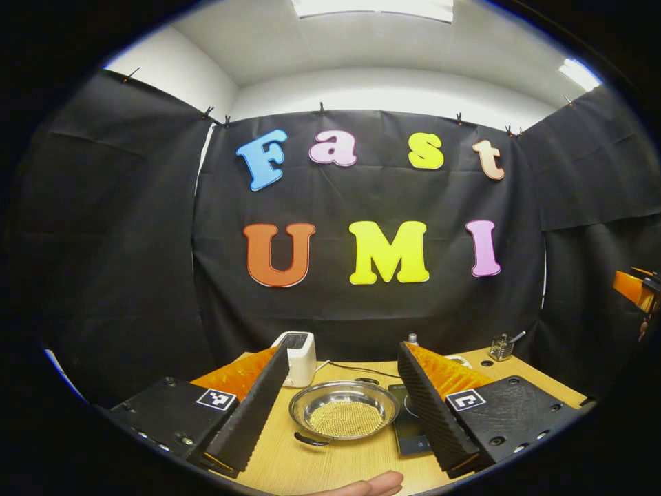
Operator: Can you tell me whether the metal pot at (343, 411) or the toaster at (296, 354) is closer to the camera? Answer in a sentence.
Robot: Checking the metal pot at (343, 411) against the toaster at (296, 354), the one with less depth is the metal pot.
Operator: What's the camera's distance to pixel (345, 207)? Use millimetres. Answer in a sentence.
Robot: Relative to the camera, pixel (345, 207) sits at a depth of 929 millimetres.
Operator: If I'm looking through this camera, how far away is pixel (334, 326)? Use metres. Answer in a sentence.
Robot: The camera is separated from pixel (334, 326) by 0.860 metres.
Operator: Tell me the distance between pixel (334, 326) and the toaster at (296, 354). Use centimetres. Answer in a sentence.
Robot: The direct distance between pixel (334, 326) and the toaster at (296, 354) works out to 32.9 centimetres.
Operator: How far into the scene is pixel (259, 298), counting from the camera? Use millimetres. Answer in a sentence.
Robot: Seen from the camera, pixel (259, 298) lies at a depth of 882 millimetres.
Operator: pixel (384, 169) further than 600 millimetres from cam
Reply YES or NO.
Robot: YES
